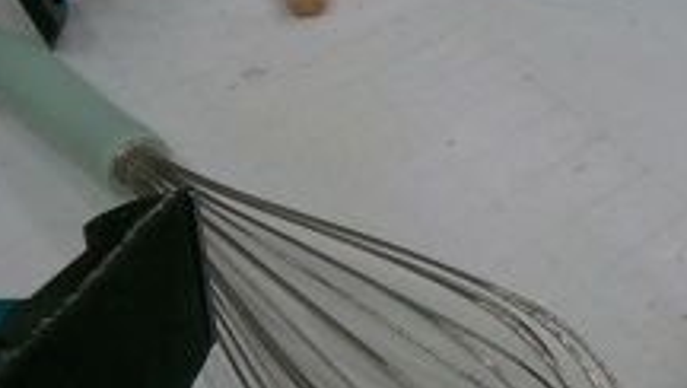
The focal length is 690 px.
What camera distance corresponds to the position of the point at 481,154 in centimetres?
22.6

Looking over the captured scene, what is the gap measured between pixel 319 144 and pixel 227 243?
4.8 centimetres

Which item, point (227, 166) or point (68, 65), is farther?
point (68, 65)

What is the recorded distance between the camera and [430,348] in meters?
0.183

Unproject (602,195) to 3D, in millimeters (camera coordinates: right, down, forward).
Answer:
(81, 1, 206)

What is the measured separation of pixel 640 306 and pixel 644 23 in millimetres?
132

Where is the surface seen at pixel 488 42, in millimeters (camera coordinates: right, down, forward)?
(57, -59, 264)

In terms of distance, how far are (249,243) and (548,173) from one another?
96mm

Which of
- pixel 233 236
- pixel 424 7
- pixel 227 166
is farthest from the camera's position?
pixel 424 7

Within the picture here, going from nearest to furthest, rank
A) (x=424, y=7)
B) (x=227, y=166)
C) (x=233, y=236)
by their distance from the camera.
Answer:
(x=233, y=236)
(x=227, y=166)
(x=424, y=7)

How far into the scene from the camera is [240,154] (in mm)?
242

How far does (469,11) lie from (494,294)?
13.7 cm

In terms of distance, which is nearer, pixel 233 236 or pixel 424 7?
pixel 233 236

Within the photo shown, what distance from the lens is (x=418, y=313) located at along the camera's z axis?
0.190m

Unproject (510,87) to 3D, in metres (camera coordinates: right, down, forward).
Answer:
(0.061, -0.039, 0.245)

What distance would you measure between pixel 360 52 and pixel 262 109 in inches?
1.80

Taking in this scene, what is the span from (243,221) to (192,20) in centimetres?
11.5

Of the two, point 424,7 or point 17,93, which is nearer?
point 17,93

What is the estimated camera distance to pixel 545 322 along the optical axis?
0.181m

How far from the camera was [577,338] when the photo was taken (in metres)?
0.177

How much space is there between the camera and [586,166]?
0.706ft

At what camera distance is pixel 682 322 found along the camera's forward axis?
0.571 ft

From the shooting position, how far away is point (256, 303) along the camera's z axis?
20.1 cm
